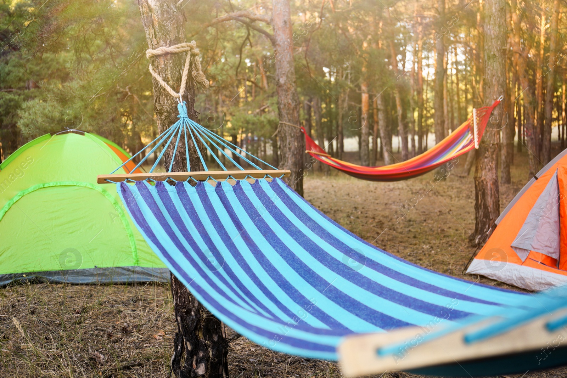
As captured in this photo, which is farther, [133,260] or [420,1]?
[420,1]

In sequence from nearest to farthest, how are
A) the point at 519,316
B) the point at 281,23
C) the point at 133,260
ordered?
1. the point at 519,316
2. the point at 133,260
3. the point at 281,23

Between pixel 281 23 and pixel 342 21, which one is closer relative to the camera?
pixel 281 23

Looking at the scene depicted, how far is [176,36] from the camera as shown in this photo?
6.33ft

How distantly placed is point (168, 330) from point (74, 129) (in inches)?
79.2

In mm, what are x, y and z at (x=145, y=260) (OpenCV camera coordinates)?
(-1081, 565, 3246)

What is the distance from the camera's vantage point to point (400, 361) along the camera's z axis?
77 centimetres

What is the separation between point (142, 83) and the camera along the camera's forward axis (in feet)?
15.4

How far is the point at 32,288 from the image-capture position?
2.97 m

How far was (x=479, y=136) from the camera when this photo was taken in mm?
3389

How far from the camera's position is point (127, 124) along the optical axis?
6660 millimetres

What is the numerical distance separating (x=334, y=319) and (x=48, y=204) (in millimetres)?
2818

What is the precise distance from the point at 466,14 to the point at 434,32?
134 cm

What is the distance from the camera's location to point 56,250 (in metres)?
3.17

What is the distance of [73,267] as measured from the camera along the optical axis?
3162 millimetres

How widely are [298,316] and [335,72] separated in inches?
383

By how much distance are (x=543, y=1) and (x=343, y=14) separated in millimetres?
4475

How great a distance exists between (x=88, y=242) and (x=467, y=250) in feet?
11.0

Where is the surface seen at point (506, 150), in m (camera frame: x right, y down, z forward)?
(4.40, -0.75, 8.14)

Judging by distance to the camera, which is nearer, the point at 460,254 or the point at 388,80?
the point at 460,254

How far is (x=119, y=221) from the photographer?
10.7ft

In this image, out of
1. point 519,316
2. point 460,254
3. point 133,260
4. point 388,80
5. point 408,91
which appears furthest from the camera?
point 408,91

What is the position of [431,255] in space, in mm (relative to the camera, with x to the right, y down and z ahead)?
(1372, 618, 3836)
